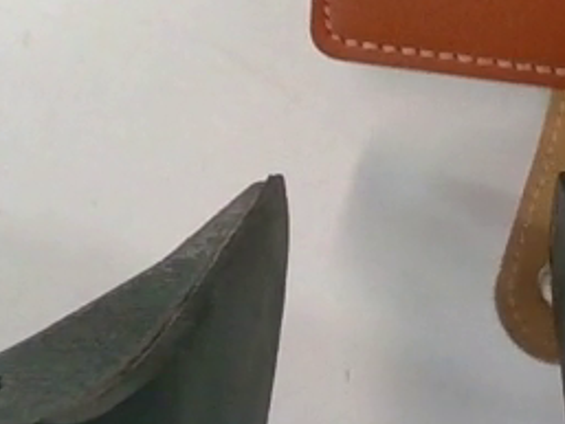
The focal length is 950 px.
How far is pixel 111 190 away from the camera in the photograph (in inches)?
7.46

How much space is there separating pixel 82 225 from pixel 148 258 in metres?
0.01

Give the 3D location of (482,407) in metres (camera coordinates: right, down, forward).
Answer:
(0.040, 0.038, 0.189)

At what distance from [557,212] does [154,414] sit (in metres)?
0.08

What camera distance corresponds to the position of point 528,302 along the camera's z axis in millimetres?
167

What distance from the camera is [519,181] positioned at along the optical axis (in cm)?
16.5

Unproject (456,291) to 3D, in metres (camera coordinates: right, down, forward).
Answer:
(0.033, 0.015, 0.178)

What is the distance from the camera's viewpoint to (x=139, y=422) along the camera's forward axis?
2.98 inches

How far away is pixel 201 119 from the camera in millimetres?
177

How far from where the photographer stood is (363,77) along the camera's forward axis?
164 millimetres

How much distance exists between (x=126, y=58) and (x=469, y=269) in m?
0.07

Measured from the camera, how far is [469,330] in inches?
7.15

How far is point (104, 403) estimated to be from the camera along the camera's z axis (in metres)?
0.07

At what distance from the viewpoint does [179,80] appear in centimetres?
17.5

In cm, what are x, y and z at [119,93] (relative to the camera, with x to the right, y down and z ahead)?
(-2.9, -2.2, 18.0)

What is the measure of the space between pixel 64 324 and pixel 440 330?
0.10 meters

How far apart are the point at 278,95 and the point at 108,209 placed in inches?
1.71
